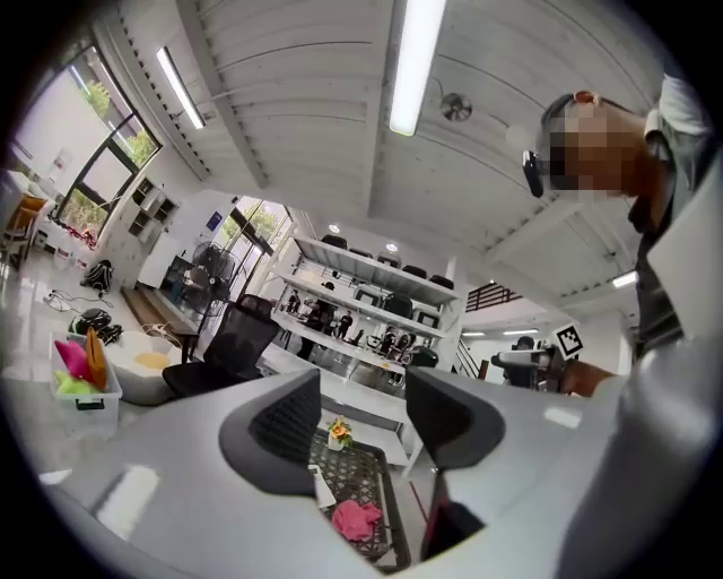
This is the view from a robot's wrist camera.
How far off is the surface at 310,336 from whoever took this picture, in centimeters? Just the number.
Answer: 141.3
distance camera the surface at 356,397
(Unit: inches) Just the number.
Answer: 56.2
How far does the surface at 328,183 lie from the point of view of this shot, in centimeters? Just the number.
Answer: 218.0
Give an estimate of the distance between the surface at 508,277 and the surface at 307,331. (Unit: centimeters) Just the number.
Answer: 304.9
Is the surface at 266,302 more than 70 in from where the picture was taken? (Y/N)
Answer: N
